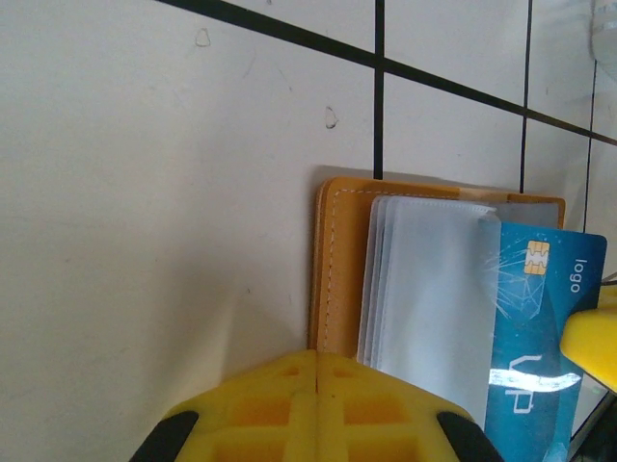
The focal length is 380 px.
### Where along the depth axis is the tan wallet near (337,261), counting from the camera? Tell me briefly.
Around 9.3 cm.

### Where along the depth axis is the surface at (81,200), counting from the camera? Tell me briefly.
Around 6.1 cm.

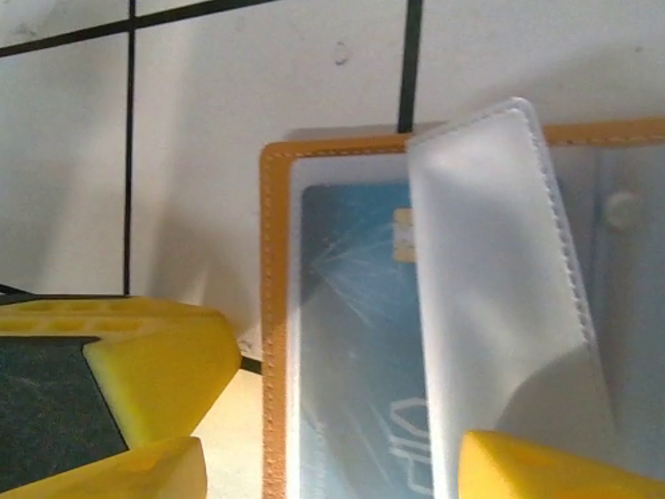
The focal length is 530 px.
### Where along the depth axis is the blue credit card near (352,345), counting from the camera? Tell me briefly.
Around 11.6 cm.

### Where along the depth axis is the surface at (364,309), counting from the camera? Tell me briefly.
Around 11.4 cm.

